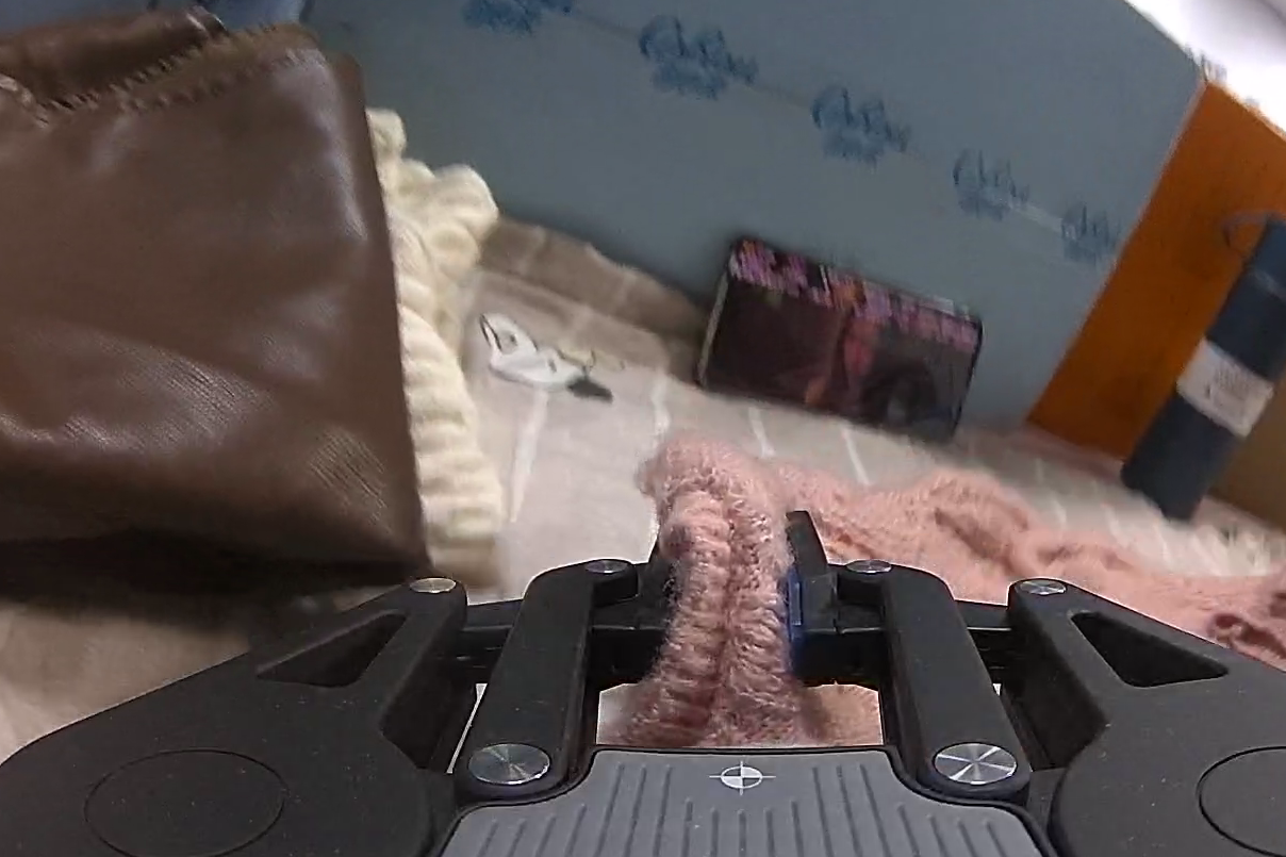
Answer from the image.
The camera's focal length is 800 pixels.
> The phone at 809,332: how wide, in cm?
about 6.9 centimeters
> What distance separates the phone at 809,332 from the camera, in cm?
about 38.8 centimeters
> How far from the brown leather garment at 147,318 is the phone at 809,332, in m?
about 0.298 meters
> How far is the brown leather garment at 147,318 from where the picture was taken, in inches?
about 5.3 inches
